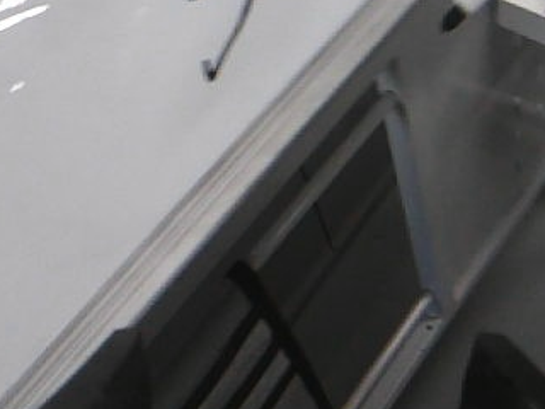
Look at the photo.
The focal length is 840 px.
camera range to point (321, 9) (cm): 35.8
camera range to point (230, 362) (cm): 45.7
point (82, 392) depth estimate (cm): 9.3
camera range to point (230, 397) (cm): 47.4
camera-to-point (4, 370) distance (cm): 30.2
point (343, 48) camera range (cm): 36.3
